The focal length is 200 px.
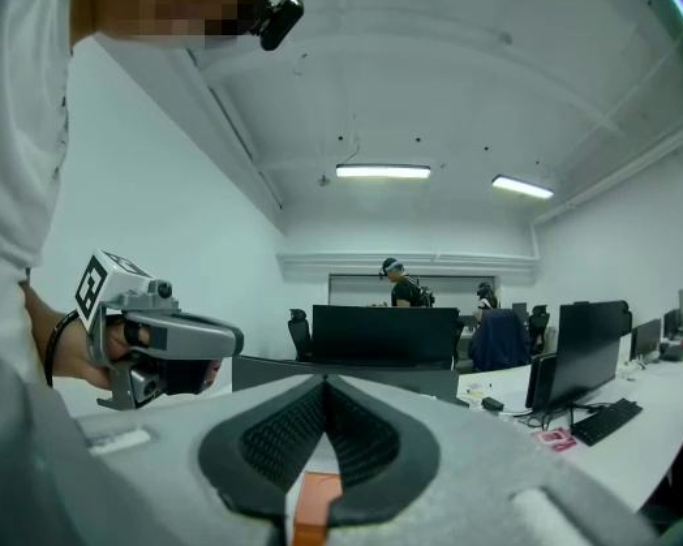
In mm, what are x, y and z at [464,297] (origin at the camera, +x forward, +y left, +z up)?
(3883, -2658, -523)

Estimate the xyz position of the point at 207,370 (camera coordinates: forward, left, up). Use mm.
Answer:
(164, 136, -101)

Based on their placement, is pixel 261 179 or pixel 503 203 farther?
pixel 503 203

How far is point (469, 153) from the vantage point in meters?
2.53

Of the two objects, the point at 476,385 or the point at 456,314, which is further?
the point at 476,385

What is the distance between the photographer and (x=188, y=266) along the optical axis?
134.8 cm

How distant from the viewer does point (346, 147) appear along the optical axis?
2.62m

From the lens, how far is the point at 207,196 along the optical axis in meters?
1.56

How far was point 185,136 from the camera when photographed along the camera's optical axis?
116.0 cm

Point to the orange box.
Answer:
(310, 499)

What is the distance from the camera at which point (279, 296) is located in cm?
341.6

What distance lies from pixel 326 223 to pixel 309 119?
6.218 feet

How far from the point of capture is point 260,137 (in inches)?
94.36

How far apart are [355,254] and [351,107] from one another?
7.088ft

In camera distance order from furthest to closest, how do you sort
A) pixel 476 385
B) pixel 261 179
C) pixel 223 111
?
pixel 261 179, pixel 223 111, pixel 476 385

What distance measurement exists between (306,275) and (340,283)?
0.70 metres

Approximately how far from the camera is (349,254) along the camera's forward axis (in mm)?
3323

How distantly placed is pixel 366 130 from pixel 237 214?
6.756 ft
